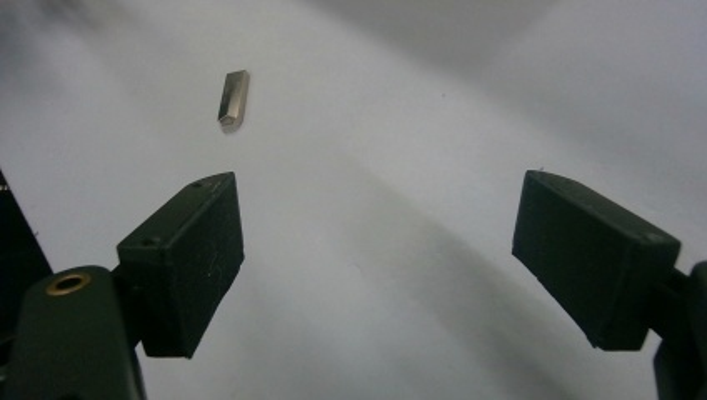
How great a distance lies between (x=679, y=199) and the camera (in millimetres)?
121

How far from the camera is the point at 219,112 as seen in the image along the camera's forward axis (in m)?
0.19

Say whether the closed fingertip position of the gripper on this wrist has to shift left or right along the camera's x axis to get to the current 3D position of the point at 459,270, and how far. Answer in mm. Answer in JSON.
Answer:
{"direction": "right", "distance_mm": 29}

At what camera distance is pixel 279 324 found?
0.450ft

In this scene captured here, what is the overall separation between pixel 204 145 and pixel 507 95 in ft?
0.49

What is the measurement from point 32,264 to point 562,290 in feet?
0.78

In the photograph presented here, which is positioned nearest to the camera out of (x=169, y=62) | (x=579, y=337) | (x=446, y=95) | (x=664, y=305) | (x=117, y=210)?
(x=664, y=305)

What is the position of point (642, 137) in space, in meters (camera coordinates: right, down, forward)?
(0.108, -0.024, 0.133)

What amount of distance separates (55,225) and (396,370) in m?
0.19

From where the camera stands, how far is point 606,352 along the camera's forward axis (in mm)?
108

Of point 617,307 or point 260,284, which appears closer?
point 617,307

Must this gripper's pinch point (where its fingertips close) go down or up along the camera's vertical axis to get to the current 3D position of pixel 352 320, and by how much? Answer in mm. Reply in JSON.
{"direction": "down", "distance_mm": 35}

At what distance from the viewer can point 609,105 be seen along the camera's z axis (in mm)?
141

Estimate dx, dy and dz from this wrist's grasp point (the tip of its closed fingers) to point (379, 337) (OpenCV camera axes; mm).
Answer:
(0, 39, 13)

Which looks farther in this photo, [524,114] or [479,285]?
[524,114]

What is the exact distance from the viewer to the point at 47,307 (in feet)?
0.20

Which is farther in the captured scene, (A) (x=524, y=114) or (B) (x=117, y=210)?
(B) (x=117, y=210)

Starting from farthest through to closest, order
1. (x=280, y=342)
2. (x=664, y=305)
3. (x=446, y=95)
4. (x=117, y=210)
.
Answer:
(x=117, y=210), (x=446, y=95), (x=280, y=342), (x=664, y=305)

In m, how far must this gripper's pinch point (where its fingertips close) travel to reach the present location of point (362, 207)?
0.04

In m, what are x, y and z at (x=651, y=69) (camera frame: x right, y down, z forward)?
(0.119, -0.053, 0.143)

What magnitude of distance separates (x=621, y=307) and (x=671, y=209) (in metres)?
0.08

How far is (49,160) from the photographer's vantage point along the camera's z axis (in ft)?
0.71

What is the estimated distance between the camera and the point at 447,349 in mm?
119

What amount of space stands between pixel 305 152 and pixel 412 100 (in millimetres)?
55

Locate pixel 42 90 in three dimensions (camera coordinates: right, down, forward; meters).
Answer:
(-0.218, -0.078, 0.253)

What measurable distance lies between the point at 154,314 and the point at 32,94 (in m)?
0.28

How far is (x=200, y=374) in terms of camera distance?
5.40 inches
